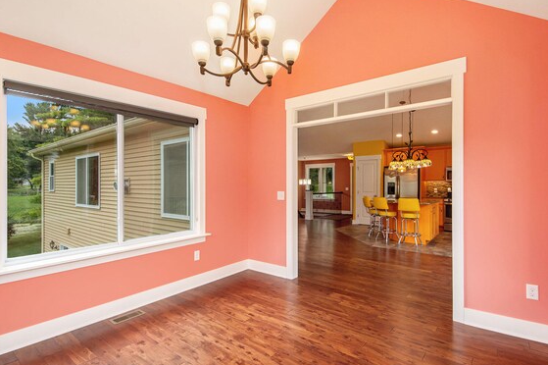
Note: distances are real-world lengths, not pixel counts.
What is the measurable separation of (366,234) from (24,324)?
6.96 meters

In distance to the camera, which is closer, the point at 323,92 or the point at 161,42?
the point at 161,42

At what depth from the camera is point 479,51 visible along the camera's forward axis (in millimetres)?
2584

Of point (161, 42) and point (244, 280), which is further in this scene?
point (244, 280)

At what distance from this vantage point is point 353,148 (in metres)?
10.1

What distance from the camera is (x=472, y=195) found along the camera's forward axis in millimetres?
2643

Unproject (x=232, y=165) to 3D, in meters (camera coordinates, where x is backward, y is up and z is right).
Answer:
(-4.31, 0.27, -0.65)

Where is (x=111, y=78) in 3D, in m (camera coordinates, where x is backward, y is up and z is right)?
(-2.97, 1.13, -1.76)

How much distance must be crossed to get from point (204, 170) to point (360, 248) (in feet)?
12.6

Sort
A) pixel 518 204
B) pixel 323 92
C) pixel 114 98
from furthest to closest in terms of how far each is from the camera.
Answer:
pixel 323 92
pixel 114 98
pixel 518 204

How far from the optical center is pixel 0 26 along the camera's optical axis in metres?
2.30

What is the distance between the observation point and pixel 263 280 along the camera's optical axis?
3.99m

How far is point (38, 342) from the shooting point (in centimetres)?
247

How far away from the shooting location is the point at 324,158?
13371 millimetres

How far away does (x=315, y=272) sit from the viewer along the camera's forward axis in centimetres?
431

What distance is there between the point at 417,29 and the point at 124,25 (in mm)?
3079

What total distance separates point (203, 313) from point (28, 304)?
1.54 meters

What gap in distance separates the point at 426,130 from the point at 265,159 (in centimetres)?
582

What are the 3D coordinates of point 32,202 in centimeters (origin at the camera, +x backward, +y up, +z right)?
(-265, -19, -231)

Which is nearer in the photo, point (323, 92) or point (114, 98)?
point (114, 98)

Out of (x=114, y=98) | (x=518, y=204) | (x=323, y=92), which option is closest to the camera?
(x=518, y=204)

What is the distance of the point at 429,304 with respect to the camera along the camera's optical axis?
3.12 m

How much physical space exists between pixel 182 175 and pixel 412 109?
10.1 feet
